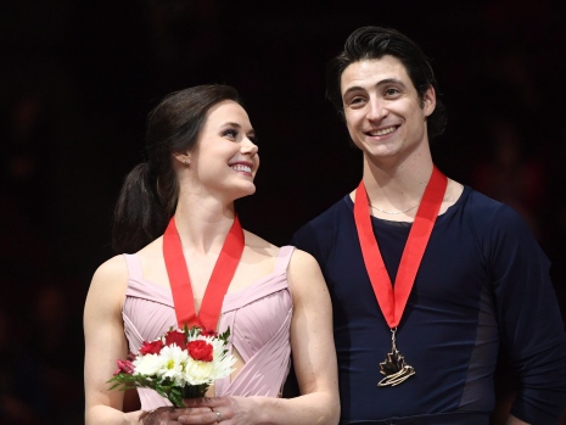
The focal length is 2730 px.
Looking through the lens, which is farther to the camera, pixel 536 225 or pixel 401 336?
pixel 536 225

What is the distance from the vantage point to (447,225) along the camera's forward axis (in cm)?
903

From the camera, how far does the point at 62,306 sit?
15.1 meters

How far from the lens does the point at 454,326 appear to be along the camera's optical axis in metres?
8.89

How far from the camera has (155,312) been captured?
8425 mm

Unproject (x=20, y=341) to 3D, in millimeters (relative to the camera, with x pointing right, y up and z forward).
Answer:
(-1419, -697, 14754)

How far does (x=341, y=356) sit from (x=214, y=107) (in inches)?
36.0

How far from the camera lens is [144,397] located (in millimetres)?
8566

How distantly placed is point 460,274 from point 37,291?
6980 millimetres

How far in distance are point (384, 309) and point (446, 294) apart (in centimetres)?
21

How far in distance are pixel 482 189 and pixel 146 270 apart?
637 centimetres

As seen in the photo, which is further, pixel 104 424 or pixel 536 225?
pixel 536 225

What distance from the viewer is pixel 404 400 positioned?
8778 mm

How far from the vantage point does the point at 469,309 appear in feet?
29.3

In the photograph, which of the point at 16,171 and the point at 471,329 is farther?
the point at 16,171

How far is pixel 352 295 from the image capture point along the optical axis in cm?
901

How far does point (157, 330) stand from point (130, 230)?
0.92 metres

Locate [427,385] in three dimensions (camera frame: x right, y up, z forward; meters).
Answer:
(0.47, -0.56, 8.79)

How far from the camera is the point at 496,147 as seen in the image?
15272mm

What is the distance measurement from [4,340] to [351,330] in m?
5.85

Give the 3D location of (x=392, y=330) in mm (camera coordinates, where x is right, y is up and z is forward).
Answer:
(356, -384, 8880)
